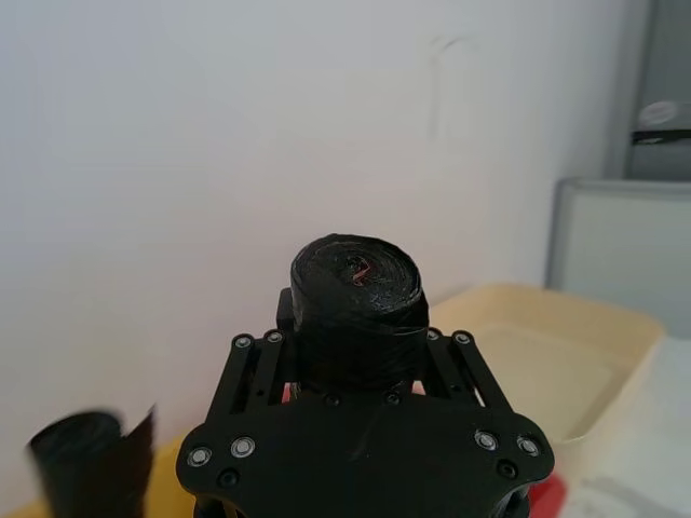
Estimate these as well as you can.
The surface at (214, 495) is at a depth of 9.1cm.
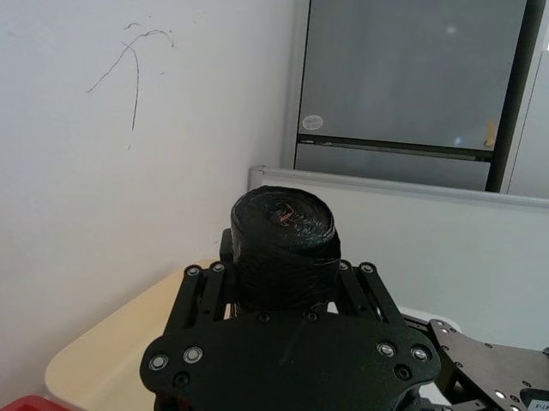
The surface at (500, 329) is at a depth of 77.4cm.
